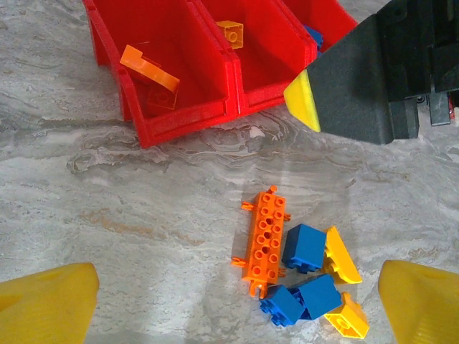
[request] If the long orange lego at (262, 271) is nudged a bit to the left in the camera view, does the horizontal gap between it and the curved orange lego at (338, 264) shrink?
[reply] No.
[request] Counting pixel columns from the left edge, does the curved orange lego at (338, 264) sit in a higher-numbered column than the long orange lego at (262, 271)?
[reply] Yes.
